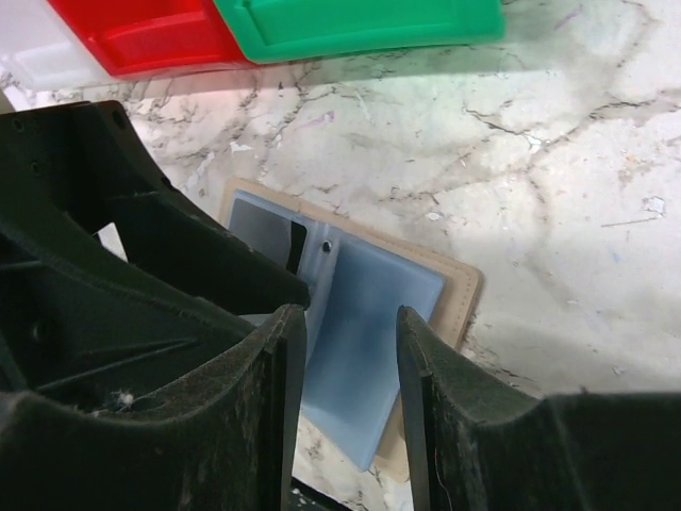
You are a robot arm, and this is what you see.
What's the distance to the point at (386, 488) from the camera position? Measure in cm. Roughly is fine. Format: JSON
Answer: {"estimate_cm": 22}
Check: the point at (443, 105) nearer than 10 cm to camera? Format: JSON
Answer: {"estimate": false}
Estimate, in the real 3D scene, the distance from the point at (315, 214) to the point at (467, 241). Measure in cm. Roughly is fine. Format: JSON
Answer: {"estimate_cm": 8}
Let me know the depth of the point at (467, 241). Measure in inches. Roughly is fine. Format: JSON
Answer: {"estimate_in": 8}
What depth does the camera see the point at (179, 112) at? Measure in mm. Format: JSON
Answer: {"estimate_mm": 303}
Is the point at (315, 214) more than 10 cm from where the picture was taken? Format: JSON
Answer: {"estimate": true}
